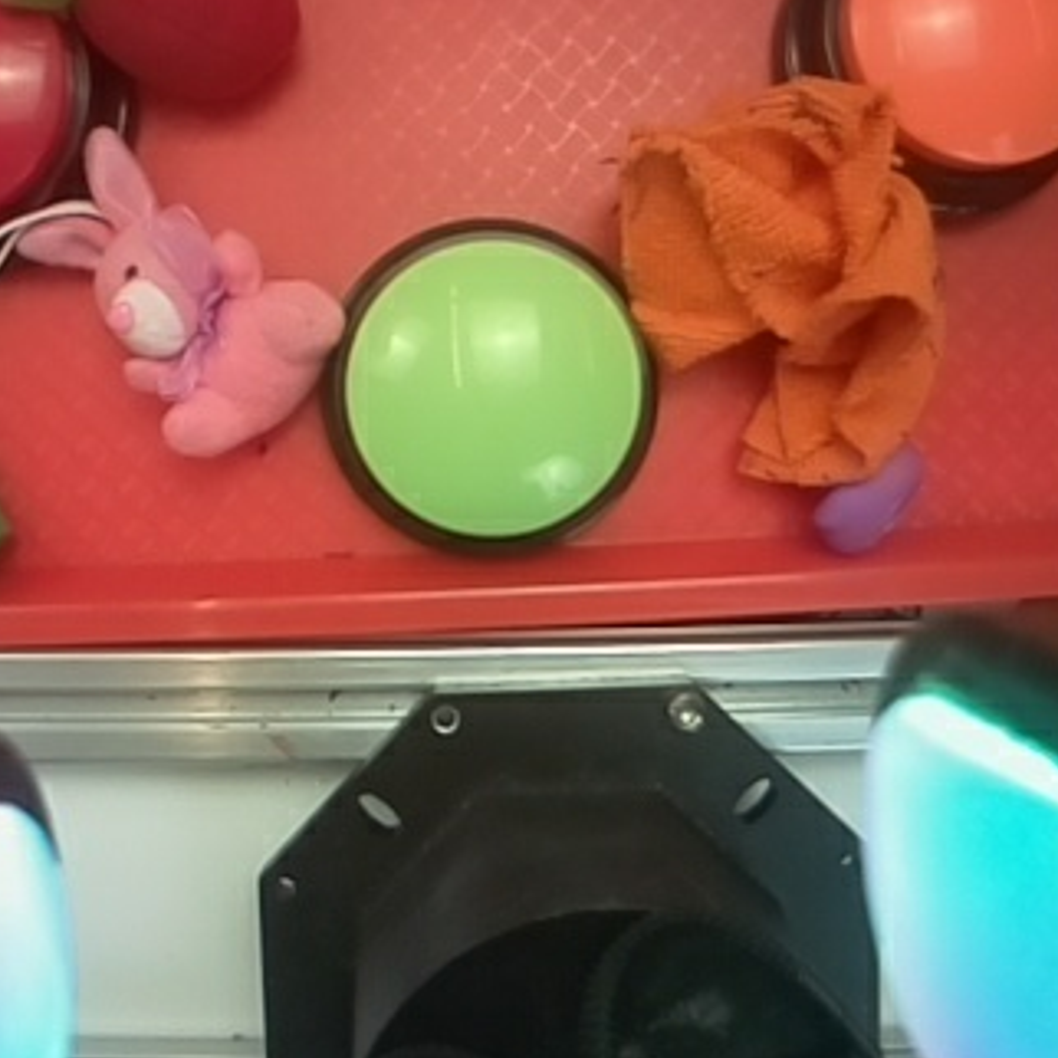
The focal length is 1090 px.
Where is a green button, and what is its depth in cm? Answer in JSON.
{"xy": [491, 379], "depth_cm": 25.8}
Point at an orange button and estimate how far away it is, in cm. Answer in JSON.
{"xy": [984, 24], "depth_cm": 25.9}
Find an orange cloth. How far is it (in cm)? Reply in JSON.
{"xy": [786, 267], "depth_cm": 24.7}
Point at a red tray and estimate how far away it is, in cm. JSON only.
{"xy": [458, 24], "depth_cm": 29.1}
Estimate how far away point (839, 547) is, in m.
0.273
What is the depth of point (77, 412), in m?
0.286
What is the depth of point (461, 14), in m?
0.292
